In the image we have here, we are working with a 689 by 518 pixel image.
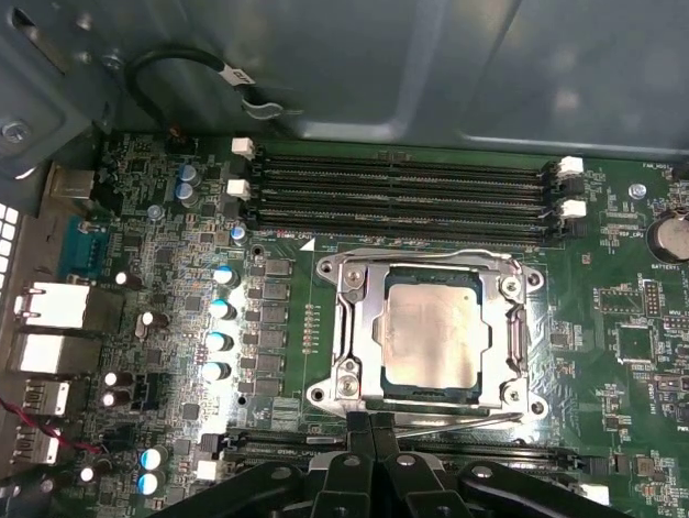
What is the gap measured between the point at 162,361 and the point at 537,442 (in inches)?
6.46

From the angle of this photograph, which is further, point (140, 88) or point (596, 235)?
point (596, 235)

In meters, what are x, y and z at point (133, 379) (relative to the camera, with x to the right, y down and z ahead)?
(-0.090, 0.052, 0.185)

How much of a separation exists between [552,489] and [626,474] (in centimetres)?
11.3

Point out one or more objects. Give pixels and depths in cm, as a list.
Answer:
- thin locking lever (482, 420): 18.1 cm

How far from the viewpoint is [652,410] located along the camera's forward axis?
0.608 ft

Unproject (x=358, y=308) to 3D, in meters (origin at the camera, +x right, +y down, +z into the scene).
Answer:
(0.006, 0.021, 0.189)

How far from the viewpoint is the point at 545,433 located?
7.18 inches

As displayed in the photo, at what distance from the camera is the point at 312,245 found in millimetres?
200

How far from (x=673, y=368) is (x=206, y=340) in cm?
20.3

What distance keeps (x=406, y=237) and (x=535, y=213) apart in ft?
0.200

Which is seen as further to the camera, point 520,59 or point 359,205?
point 359,205

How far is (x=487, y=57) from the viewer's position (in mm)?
154

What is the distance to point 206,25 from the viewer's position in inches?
5.87

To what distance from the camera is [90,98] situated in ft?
0.525

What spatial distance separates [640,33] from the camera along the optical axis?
138 mm

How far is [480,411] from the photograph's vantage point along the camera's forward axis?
0.182m

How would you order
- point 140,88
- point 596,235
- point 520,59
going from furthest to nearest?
point 596,235, point 140,88, point 520,59
